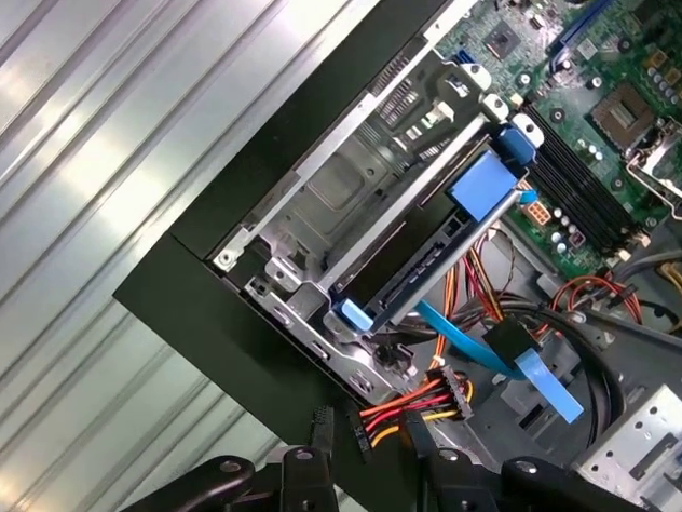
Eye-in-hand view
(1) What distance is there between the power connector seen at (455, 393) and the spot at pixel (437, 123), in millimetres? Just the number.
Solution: 152
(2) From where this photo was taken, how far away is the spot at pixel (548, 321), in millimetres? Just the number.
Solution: 307
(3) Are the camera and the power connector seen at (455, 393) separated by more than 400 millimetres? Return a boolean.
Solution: false
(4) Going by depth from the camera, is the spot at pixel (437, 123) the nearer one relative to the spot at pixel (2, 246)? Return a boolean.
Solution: true
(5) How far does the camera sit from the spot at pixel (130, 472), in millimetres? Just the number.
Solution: 364
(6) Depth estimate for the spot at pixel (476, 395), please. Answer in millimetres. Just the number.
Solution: 372
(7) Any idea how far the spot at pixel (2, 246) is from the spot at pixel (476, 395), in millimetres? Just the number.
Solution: 413
